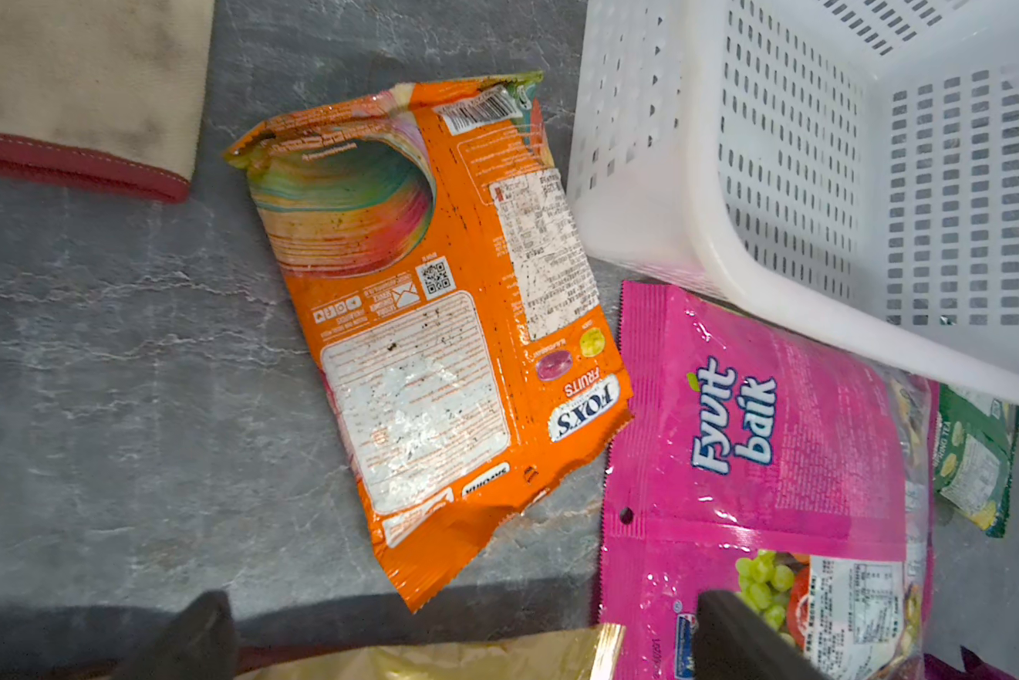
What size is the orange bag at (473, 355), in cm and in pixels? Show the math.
Actual size ≈ 15.8 cm
Edges: (375, 95), (529, 504)
Size in the image = √((529 - 375)² + (504 - 95)²) = 437 px
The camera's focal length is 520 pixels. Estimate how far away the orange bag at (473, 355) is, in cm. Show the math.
Depth = focal length × actual size / size in the image = 520 × 15.8 / 437 = 18.8 cm
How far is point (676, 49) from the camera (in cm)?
16.8
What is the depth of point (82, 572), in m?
0.157
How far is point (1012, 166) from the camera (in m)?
0.332
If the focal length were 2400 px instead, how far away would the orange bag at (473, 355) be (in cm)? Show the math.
Depth = focal length × actual size / size in the image = 2400 × 15.8 / 437 = 86.8 cm
